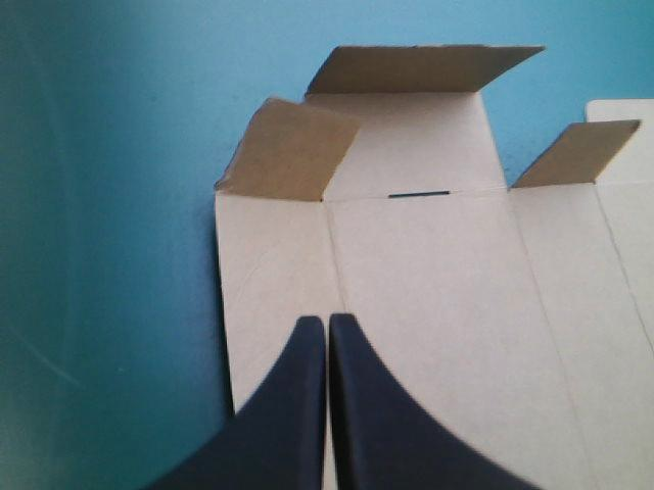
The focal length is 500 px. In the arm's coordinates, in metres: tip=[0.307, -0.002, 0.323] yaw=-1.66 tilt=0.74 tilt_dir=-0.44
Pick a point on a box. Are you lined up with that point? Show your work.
Box: pixel (439, 265)
Spot straight below the gripper: (217, 380)
Offset right in the image ≈ 0.184 m
Offset up in the image ≈ 0.090 m
Image right, in the arm's axes = (cos(yaw), sin(yaw)) = (cos(-1.66), sin(-1.66)) = (-0.089, -0.996)
Image up, in the arm's axes = (-sin(yaw), cos(yaw)) = (0.996, -0.089)
Move = offset right × image right + offset up × image up = 0.184 × (-0.089, -0.996) + 0.090 × (0.996, -0.089) = (0.073, -0.191) m
Target = tip + move = (0.307, -0.002) + (0.073, -0.191) = (0.380, -0.193) m
Length of the move = √(0.073² + (-0.191)²) = 0.204 m
Lined up (within 0.02 m)? 0.204 ≥ 0.02, so no
